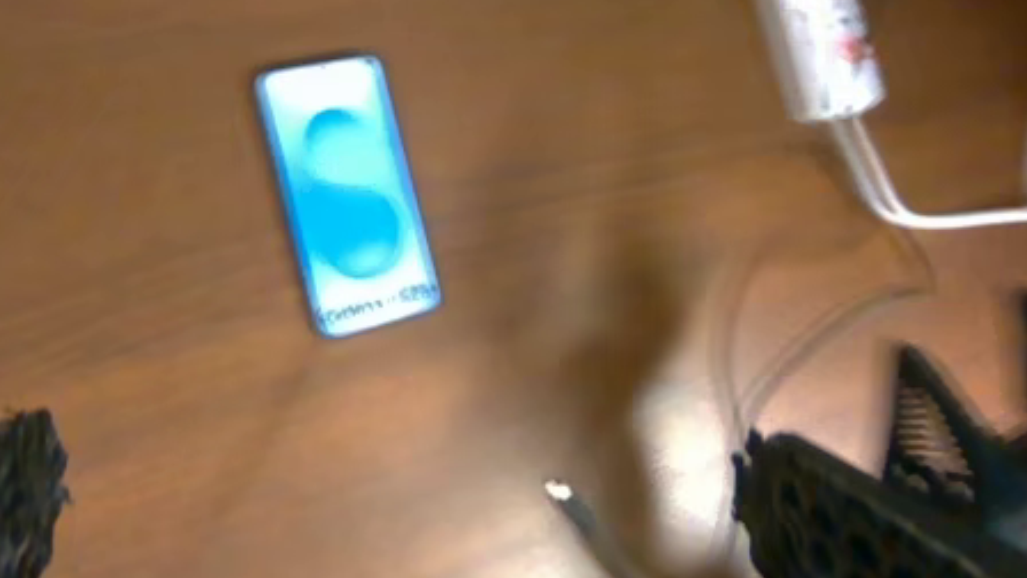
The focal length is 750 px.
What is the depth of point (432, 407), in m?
0.452
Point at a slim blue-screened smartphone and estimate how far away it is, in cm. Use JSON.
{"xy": [358, 235], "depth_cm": 44.6}
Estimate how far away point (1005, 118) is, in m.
0.721
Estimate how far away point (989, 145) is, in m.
0.703
